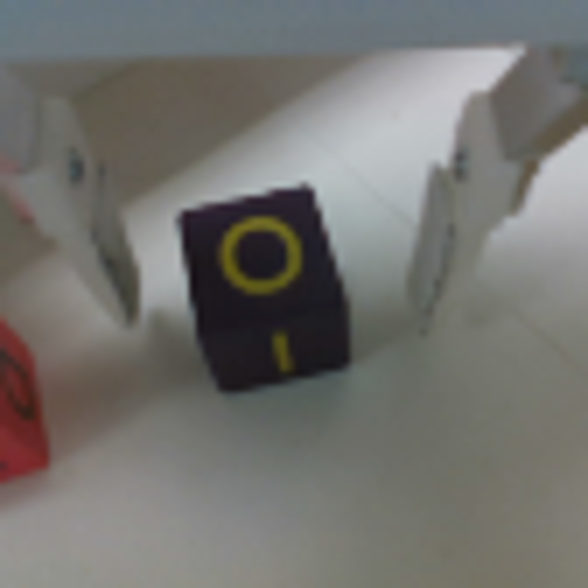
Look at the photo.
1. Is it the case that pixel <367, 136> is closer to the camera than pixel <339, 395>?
No.
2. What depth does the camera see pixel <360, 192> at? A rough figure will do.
22 cm.
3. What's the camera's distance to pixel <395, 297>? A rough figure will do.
20 cm.
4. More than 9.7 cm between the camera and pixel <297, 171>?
Yes.
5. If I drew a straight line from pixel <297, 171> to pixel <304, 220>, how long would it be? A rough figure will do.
6 cm.
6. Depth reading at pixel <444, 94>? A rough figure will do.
24 cm.
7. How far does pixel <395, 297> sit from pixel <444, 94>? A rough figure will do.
8 cm.
